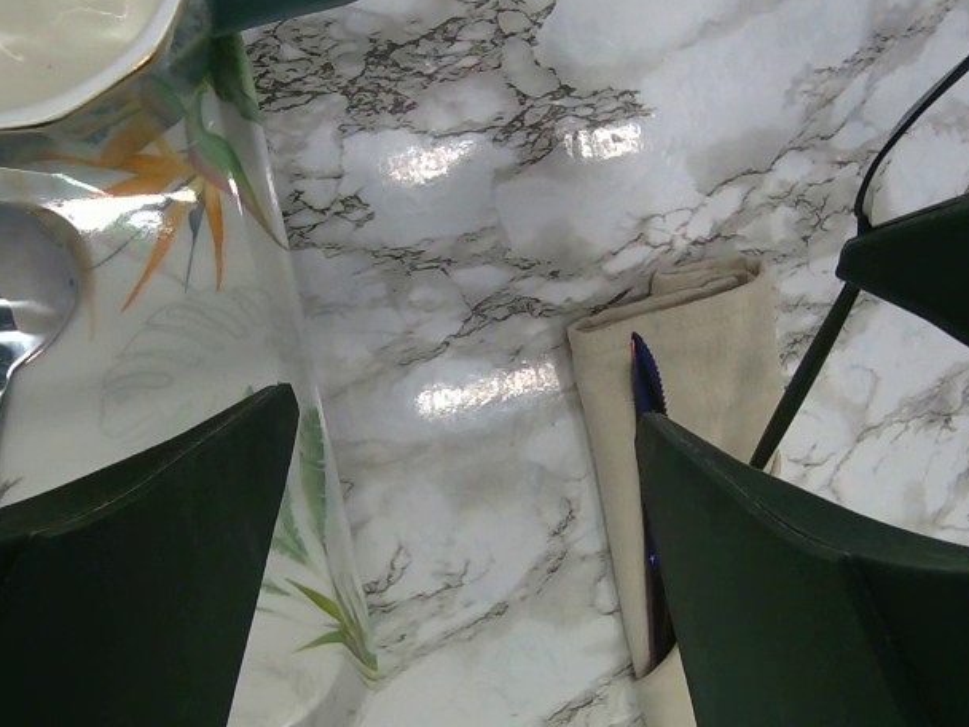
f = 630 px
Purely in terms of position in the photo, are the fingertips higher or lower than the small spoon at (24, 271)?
Lower.
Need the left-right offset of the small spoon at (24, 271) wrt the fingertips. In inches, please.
4.9 in left.
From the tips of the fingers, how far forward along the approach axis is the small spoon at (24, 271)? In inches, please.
~1.9 in.
